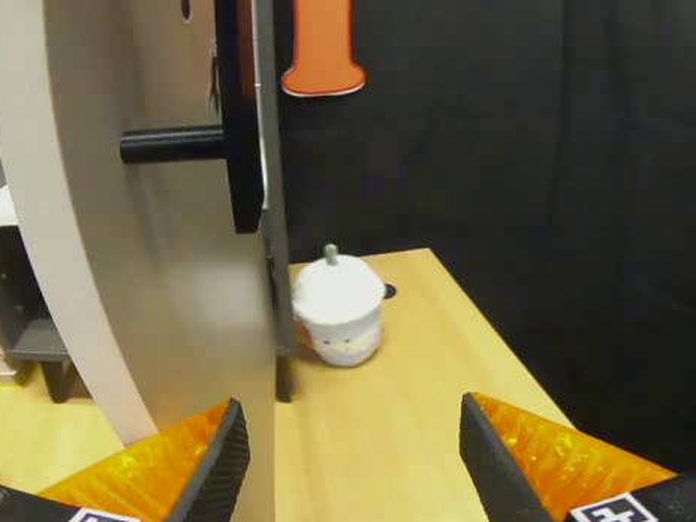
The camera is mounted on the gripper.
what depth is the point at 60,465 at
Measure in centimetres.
49.2
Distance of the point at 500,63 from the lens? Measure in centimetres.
101.8
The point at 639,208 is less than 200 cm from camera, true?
yes
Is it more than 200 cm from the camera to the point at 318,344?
no
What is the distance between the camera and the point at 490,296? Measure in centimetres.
135.8
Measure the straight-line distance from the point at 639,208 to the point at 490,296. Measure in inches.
21.9
